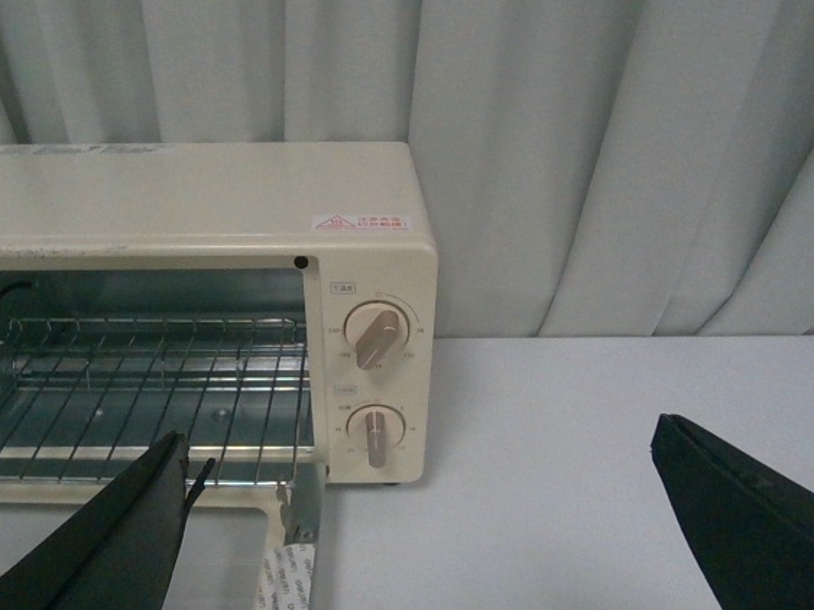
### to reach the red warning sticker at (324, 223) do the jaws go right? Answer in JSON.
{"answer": false}

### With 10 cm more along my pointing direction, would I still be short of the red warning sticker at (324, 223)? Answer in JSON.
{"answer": true}

